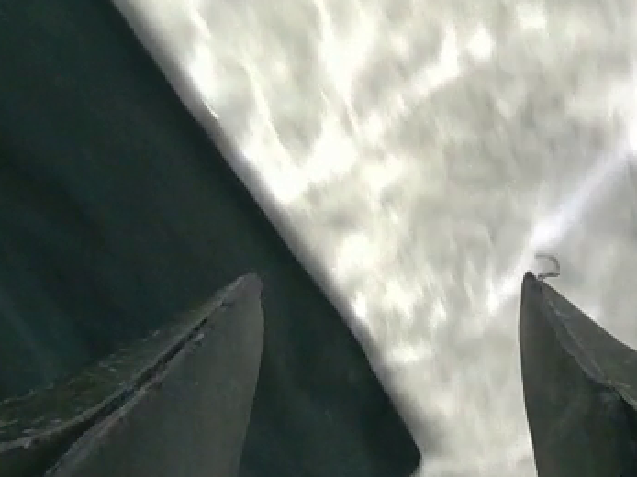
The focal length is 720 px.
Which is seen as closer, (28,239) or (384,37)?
(384,37)

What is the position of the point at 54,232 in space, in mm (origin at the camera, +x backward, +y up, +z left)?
(-231, 2, 80)

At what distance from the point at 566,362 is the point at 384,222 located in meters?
0.12

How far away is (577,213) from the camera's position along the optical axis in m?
0.20

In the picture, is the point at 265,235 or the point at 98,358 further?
the point at 98,358

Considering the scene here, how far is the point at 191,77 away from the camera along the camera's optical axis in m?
0.20

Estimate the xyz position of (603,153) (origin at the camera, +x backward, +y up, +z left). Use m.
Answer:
(-0.193, 0.024, -0.079)

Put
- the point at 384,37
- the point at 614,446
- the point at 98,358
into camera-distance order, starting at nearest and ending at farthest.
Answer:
the point at 614,446 → the point at 384,37 → the point at 98,358

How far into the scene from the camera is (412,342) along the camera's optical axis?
0.23 m

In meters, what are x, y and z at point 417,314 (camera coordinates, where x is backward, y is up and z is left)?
(-0.223, -0.024, -0.031)

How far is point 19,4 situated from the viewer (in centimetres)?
20.4

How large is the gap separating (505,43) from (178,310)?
12.9 cm

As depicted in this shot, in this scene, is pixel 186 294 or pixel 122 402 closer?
pixel 122 402

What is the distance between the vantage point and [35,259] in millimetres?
236

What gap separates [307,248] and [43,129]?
0.274 ft

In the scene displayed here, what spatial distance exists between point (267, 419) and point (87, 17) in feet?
0.45

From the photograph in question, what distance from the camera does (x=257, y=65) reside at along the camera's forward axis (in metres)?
0.20

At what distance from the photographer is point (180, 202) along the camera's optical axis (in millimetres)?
221

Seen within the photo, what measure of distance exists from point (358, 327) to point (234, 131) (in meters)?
0.07

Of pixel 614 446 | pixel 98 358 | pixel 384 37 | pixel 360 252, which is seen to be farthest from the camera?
pixel 98 358

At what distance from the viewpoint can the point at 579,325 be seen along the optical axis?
0.365 feet

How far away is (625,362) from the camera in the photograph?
0.311ft

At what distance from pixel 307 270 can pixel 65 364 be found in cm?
8.7
